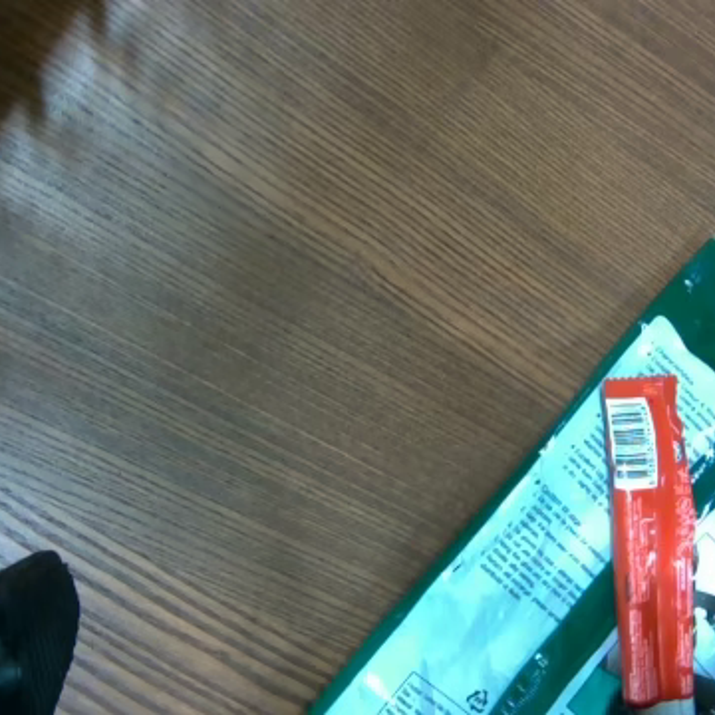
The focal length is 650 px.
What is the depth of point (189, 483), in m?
0.220
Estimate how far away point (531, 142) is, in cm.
24.1
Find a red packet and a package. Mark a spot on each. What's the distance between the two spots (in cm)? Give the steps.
Red packet: at (652, 499), depth ≈ 22.7 cm
Package: at (493, 644), depth ≈ 23.1 cm
Difference in the image plane ≈ 7.7 cm
Depth difference = 23.1 − 22.7 = 0.4 cm
Total distance = √(difference in the image plane² + depth difference²) = √(7.7² + 0.4²) = 7.7 cm
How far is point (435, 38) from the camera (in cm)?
23.3
